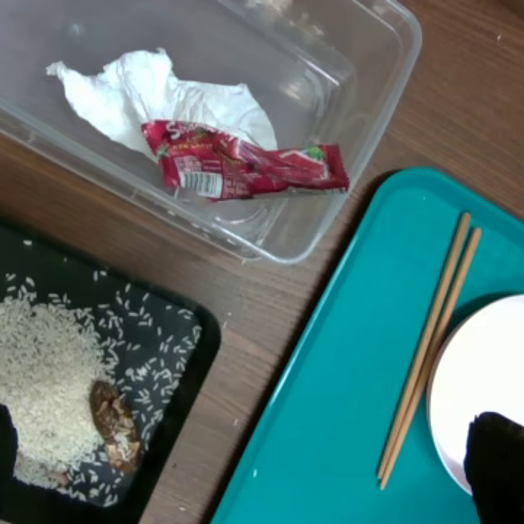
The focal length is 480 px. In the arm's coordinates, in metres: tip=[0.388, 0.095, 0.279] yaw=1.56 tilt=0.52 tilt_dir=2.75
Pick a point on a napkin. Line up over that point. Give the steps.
Napkin: pixel (125, 88)
Going straight down, the gripper lands at: (167, 312)
Offset right in the picture: about -0.034 m
Offset up in the picture: about 0.157 m
Picture right, in the arm's axes = (cos(yaw), sin(yaw)) = (cos(1.56), sin(1.56)) = (0.011, 1.000)
Picture up, in the arm's axes = (-sin(yaw), cos(yaw)) = (-1.000, 0.011)
Move = offset right * picture right + offset up * picture up = -0.034 * (0.011, 1.000) + 0.157 * (-1.000, 0.011) = (-0.157, -0.032) m
New position = tip + move = (0.388, 0.095) + (-0.157, -0.032) = (0.231, 0.063) m
Distance to move = sqrt((-0.157)^2 + (-0.032)^2) = 0.160 m
Lined up to begin with (within 0.02 m)? 0.160 >= 0.02, so no
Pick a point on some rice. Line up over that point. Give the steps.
Rice: pixel (9, 363)
Going straight down, the gripper lands at: (167, 312)
Offset right in the picture: about -0.115 m
Offset up in the picture: about -0.037 m
Picture right, in the arm's axes = (cos(yaw), sin(yaw)) = (cos(1.56), sin(1.56)) = (0.011, 1.000)
Picture up, in the arm's axes = (-sin(yaw), cos(yaw)) = (-1.000, 0.011)
Move = offset right * picture right + offset up * picture up = -0.115 * (0.011, 1.000) + (-0.037) * (-1.000, 0.011) = (0.036, -0.115) m
New position = tip + move = (0.388, 0.095) + (0.036, -0.115) = (0.424, -0.020) m
Distance to move = sqrt(0.036^2 + (-0.115)^2) = 0.121 m
Lined up to begin with (within 0.02 m)? 0.121 >= 0.02, so no
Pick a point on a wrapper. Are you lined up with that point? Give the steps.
Wrapper: pixel (242, 160)
Going straight down, the gripper lands at: (167, 312)
Offset right in the picture: about 0.040 m
Offset up in the picture: about 0.100 m
Picture right, in the arm's axes = (cos(yaw), sin(yaw)) = (cos(1.56), sin(1.56)) = (0.011, 1.000)
Picture up, in the arm's axes = (-sin(yaw), cos(yaw)) = (-1.000, 0.011)
Move = offset right * picture right + offset up * picture up = 0.040 * (0.011, 1.000) + 0.100 * (-1.000, 0.011) = (-0.100, 0.041) m
New position = tip + move = (0.388, 0.095) + (-0.100, 0.041) = (0.288, 0.136) m
Distance to move = sqrt((-0.100)^2 + 0.041^2) = 0.108 m
Lined up (within 0.02 m)? 0.108 >= 0.02, so no
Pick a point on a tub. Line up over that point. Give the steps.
Tub: pixel (387, 88)
Going straight down, the gripper lands at: (167, 312)
Offset right in the picture: about 0.132 m
Offset up in the picture: about 0.151 m
Picture right, in the arm's axes = (cos(yaw), sin(yaw)) = (cos(1.56), sin(1.56)) = (0.011, 1.000)
Picture up, in the arm's axes = (-sin(yaw), cos(yaw)) = (-1.000, 0.011)
Move = offset right * picture right + offset up * picture up = 0.132 * (0.011, 1.000) + 0.151 * (-1.000, 0.011) = (-0.150, 0.134) m
New position = tip + move = (0.388, 0.095) + (-0.150, 0.134) = (0.238, 0.229) m
Distance to move = sqrt((-0.150)^2 + 0.134^2) = 0.201 m
Lined up to begin with (within 0.02 m)? 0.201 >= 0.02, so no
